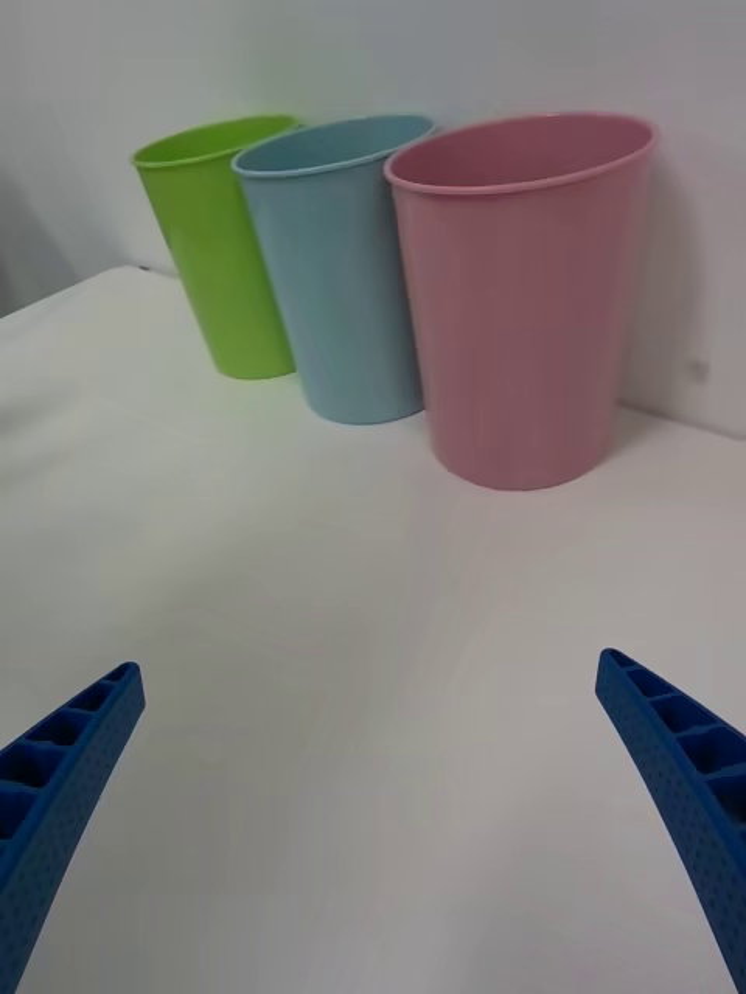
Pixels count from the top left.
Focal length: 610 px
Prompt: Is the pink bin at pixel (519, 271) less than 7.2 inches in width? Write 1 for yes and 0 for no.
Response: 1

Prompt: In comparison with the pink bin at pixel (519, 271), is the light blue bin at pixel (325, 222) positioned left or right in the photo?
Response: Left

